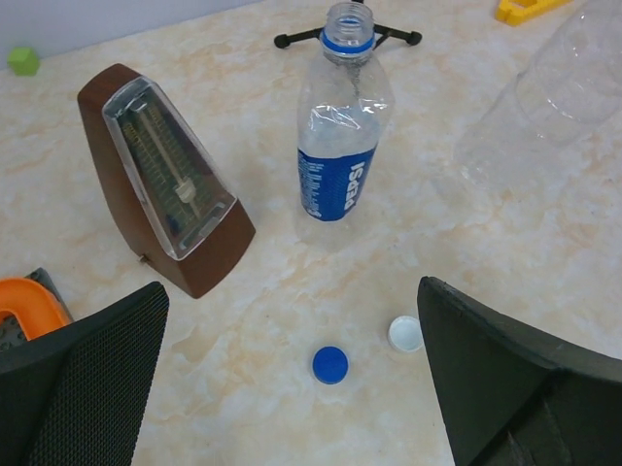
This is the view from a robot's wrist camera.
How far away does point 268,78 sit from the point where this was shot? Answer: about 536 millimetres
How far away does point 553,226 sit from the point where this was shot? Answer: about 433 millimetres
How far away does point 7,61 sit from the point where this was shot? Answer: about 523 millimetres
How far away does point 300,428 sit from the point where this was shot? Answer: about 339 millimetres
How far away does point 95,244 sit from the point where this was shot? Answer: about 417 millimetres
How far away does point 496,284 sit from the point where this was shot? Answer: about 402 millimetres
